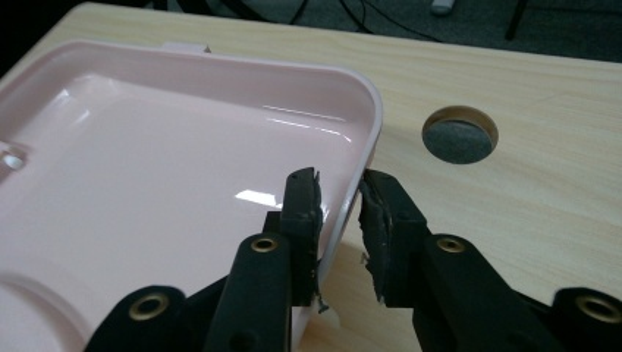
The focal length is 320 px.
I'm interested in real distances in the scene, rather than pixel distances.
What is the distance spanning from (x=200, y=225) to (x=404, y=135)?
0.504ft

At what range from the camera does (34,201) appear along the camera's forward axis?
0.185m

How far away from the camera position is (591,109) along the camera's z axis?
8.22 inches

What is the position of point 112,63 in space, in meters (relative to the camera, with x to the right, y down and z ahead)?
(-0.127, -0.072, 0.203)

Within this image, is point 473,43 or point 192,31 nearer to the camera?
point 192,31

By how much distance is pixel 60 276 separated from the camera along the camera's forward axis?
160 mm

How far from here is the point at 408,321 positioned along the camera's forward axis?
0.178 m

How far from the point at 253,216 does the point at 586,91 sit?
0.237m

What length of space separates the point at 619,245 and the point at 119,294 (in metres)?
0.256

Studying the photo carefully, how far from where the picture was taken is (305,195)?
0.284 ft

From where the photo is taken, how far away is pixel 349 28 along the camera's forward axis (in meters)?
1.214

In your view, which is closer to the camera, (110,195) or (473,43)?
(110,195)

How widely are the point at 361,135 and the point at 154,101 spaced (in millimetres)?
138

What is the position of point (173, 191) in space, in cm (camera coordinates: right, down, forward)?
(-7.4, 0.9, 17.3)

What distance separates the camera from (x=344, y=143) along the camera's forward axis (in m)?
0.169

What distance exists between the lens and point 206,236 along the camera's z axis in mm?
155

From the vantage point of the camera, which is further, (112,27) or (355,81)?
(112,27)
